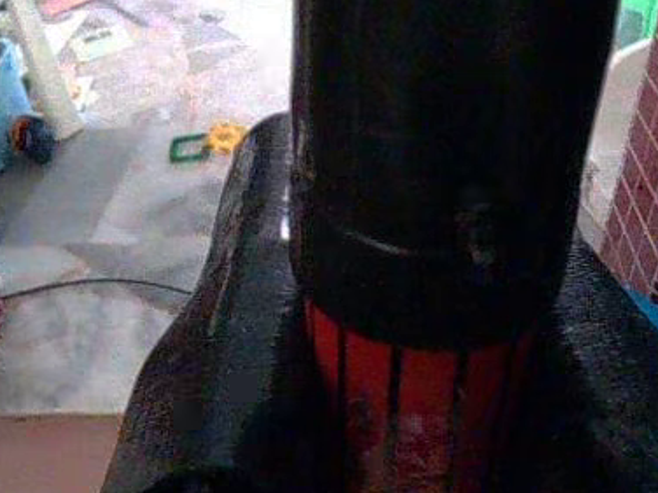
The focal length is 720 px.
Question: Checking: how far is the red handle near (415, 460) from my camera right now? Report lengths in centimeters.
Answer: 6.9

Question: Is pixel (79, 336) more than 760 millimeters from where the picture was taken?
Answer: yes

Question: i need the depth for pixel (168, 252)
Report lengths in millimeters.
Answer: 1108

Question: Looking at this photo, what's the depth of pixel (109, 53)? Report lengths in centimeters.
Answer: 153.8

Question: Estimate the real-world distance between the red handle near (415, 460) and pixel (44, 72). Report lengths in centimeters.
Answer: 132.8

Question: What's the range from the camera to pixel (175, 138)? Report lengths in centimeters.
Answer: 130.3

